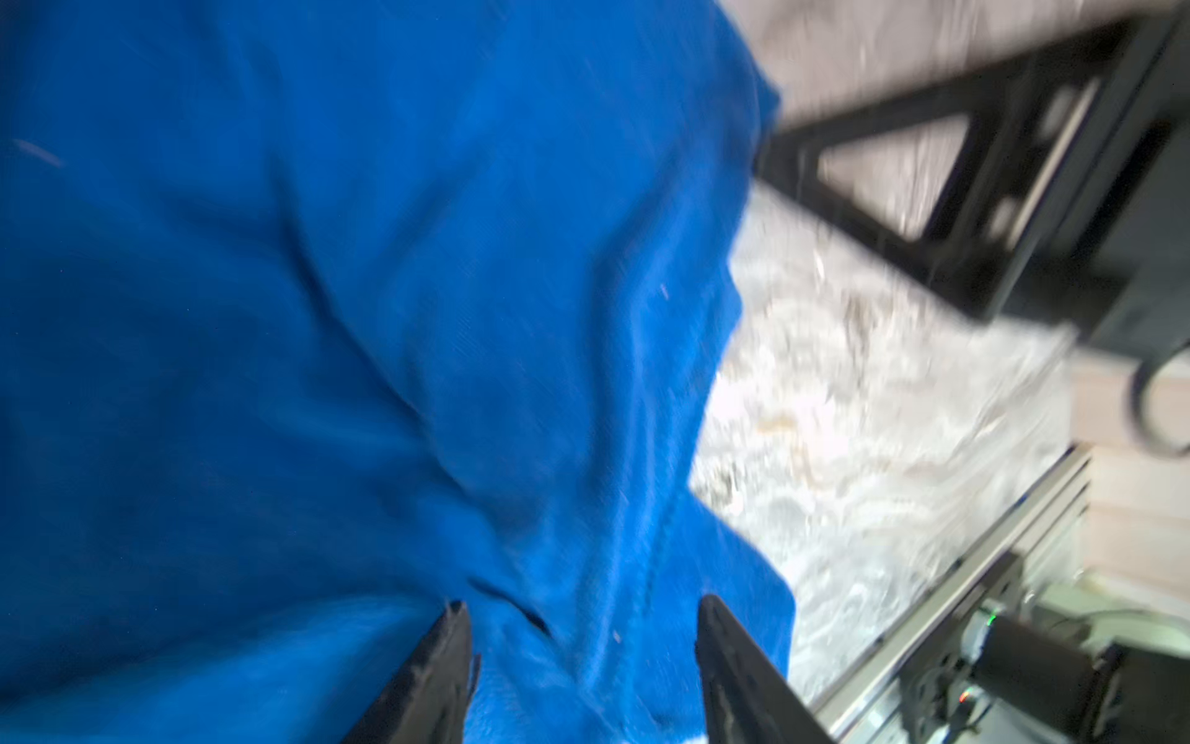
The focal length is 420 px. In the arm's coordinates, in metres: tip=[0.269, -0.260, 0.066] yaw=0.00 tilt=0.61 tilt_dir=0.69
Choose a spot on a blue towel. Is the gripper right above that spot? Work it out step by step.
Blue towel: pixel (369, 303)
Spot straight below the gripper: (517, 547)
Error right in the picture ≈ -0.038 m
Error up in the picture ≈ 0.069 m
Picture right, in the arm's axes = (cos(yaw), sin(yaw)) = (cos(0.00), sin(0.00)) = (1.000, 0.000)
Picture up, in the arm's axes = (-sin(yaw), cos(yaw)) = (0.000, 1.000)
Move = error right · picture right + error up · picture up = -0.038 · (1.000, 0.000) + 0.069 · (0.000, 1.000) = (-0.038, 0.069) m
New position = tip + move = (0.269, -0.260) + (-0.038, 0.069) = (0.231, -0.191) m
Length of the move = √((-0.038)² + 0.069²) = 0.079 m
Lined up (within 0.02 m)? 0.079 ≥ 0.02, so no
